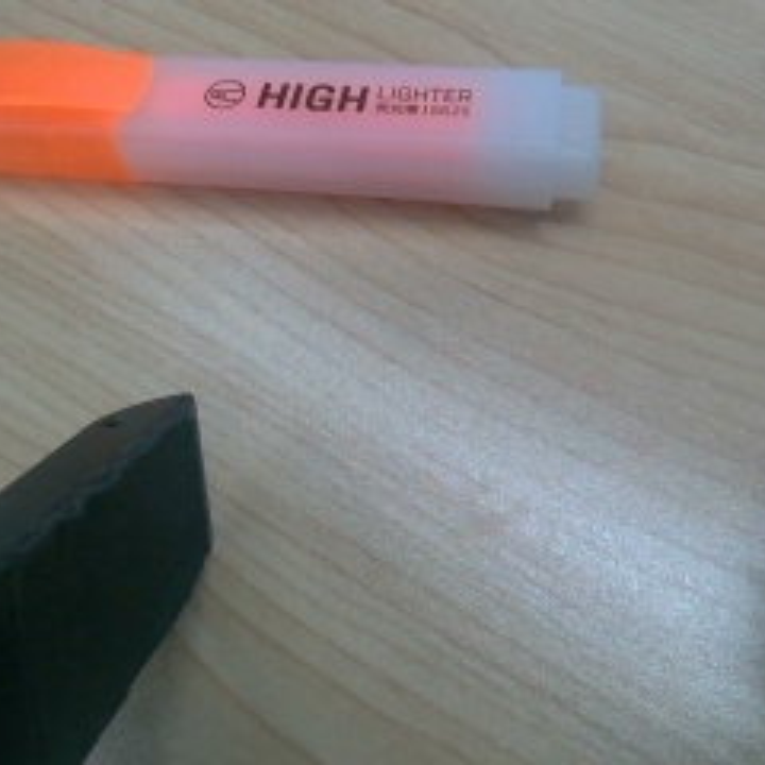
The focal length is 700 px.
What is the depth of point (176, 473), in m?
0.077
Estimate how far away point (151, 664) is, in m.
0.090
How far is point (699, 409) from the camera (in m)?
0.106
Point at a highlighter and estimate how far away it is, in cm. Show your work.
Position in the image: (23, 106)
Edges: (247, 186), (255, 62)
Apparent size = √((255 - 247)² + (186 - 62)²) = 124 px
Physical size ≈ 2.2 cm
Distance from the camera = focal length × physical size / apparent size = 700 × 2.2 / 124 = 12.4 cm
